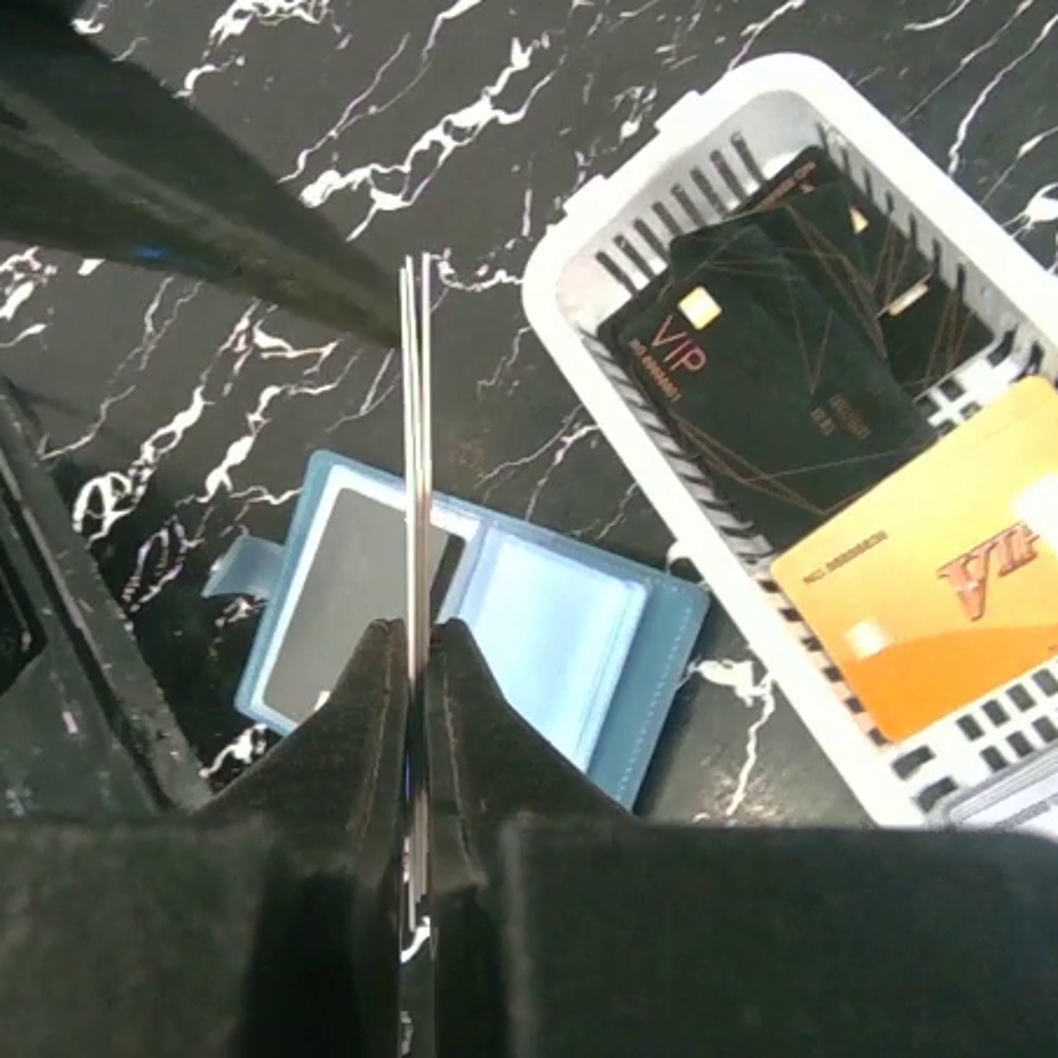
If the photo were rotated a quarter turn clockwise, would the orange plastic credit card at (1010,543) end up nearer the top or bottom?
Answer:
Bottom.
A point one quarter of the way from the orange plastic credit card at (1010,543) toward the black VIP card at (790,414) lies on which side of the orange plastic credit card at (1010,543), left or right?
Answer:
Left.
